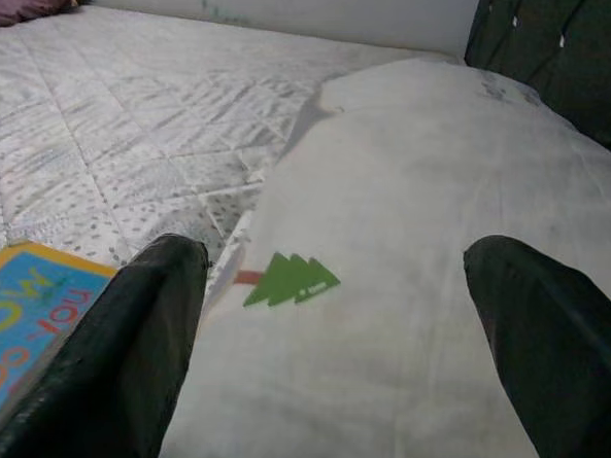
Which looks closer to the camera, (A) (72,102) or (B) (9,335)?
(B) (9,335)

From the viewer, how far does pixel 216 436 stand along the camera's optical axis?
182 millimetres

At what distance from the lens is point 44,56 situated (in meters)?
0.932

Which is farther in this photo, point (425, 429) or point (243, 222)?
point (243, 222)

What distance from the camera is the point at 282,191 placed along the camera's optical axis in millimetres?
303

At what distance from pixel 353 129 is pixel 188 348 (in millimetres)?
270

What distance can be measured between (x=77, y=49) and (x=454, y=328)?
112.2cm

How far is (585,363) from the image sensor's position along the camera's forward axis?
0.211 feet

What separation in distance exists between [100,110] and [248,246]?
589mm

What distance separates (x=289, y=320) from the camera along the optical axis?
0.648 ft

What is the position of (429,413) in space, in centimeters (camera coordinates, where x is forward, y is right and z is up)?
(16.3, 4.8, -7.1)

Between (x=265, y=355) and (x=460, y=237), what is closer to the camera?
(x=265, y=355)

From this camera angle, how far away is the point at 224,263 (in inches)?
17.10

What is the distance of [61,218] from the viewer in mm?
457

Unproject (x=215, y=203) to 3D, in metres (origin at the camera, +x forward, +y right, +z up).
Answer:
(0.515, -0.109, 0.032)

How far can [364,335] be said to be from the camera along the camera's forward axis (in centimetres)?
18.4

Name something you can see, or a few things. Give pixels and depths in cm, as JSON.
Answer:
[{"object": "small green tree", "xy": [290, 277], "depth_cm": 21.8}]

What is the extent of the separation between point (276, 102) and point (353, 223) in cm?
63.1
